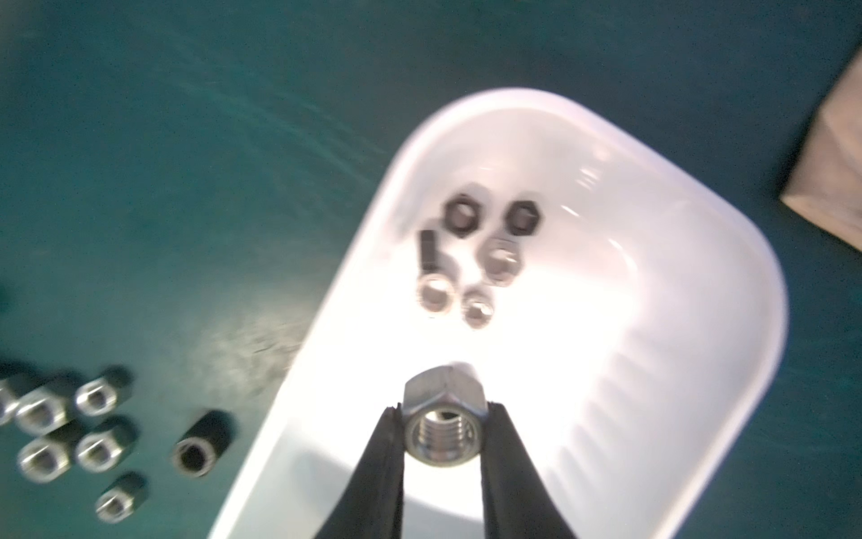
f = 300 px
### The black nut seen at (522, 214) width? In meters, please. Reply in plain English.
The black nut seen at (522, 214) is approximately 0.020m in width.

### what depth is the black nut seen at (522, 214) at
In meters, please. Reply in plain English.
The estimated depth of the black nut seen at (522, 214) from the camera is 0.165m.

